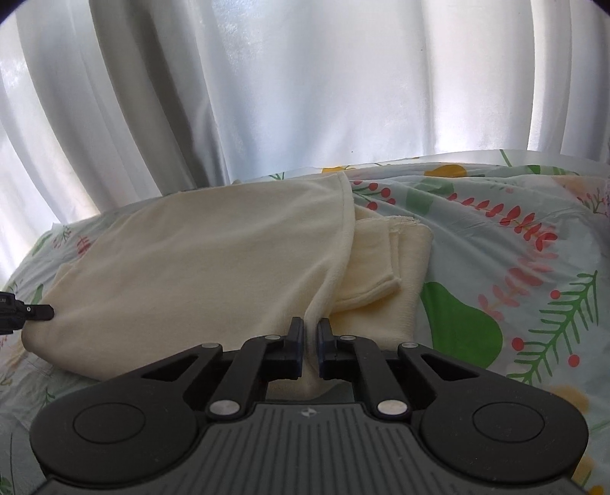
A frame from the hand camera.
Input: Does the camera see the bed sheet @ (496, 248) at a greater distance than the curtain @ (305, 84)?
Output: No.
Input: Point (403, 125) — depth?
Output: 0.377 meters.
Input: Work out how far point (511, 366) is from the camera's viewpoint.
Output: 0.142 meters.
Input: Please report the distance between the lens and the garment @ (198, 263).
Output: 0.228 meters.
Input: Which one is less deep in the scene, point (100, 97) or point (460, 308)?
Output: Point (460, 308).
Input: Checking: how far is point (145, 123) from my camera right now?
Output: 0.368 meters.
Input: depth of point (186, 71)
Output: 0.327 meters.
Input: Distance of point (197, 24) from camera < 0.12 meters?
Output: No.
